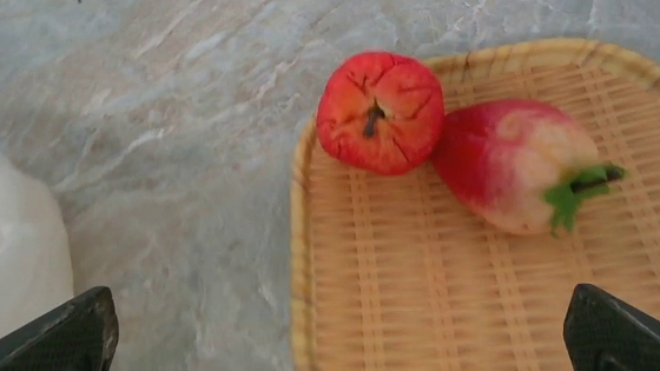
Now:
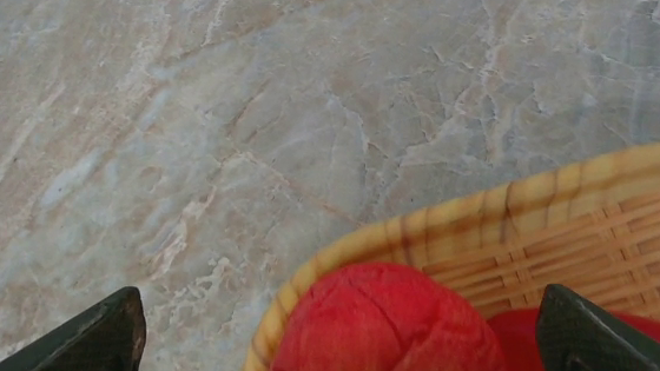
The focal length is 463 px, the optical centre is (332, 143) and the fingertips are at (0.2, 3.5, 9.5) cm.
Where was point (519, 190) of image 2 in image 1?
[474, 53]
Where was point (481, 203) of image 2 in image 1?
[453, 57]
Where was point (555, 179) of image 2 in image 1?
[496, 50]
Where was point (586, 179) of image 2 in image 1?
[513, 51]
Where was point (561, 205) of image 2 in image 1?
[498, 64]
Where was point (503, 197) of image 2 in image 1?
[465, 55]
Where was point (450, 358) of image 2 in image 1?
[415, 71]
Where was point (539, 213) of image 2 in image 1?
[485, 67]
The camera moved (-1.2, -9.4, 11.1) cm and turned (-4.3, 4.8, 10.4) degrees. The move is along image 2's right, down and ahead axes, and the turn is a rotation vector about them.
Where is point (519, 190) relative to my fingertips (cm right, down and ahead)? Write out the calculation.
Match in image 1: (474, 53)
Lens distortion: small
Without the rotation = (474, 53) rotated by (4.3, -4.8, -10.4) degrees = (414, -2)
Shift in y = -2 - 190 = -192 px
Pixels from centre = -2 - 143 = -145 px
Depth = (focal length * move down - pixels from centre * move ahead) / shift = (463 * (-9.4) - (-145) * 11.1) / (-192) = (-4352.2 - (-1609.5)) / (-192) = -2742.7 / (-192) = 14.3 cm
Right of the camera = (x - centre x) * depth / focal length = (519 - 332) * 14.3 / 463 = 5.8 cm
Down from the camera = (y - centre y) * depth / focal length = (190 - 143) * 14.3 / 463 = 1.5 cm
Offset = (right, down, depth) - fingertips = (5.8, 1.5, 14.3) - (0.2, 3.5, 9.5) = (5.6, -2.0, 4.8) cm
Would the fingertips close on that exact spot? no
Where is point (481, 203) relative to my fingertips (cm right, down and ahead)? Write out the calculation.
Match in image 1: (453, 57)
Lens distortion: small
Without the rotation = (453, 57) rotated by (4.3, -4.8, -10.4) degrees = (394, 5)
Shift in y = 5 - 203 = -198 px
Pixels from centre = 5 - 143 = -138 px
Depth = (focal length * move down - pixels from centre * move ahead) / shift = (463 * (-9.4) - (-138) * 11.1) / (-198) = (-4352.2 - (-1531.8)) / (-198) = -2820.4 / (-198) = 14.2 cm
Right of the camera = (x - centre x) * depth / focal length = (481 - 332) * 14.2 / 463 = 4.6 cm
Down from the camera = (y - centre y) * depth / focal length = (203 - 143) * 14.2 / 463 = 1.8 cm
Offset = (right, down, depth) - fingertips = (4.6, 1.8, 14.2) - (0.2, 3.5, 9.5) = (4.4, -1.7, 4.7) cm
Would the fingertips close on that exact spot? no
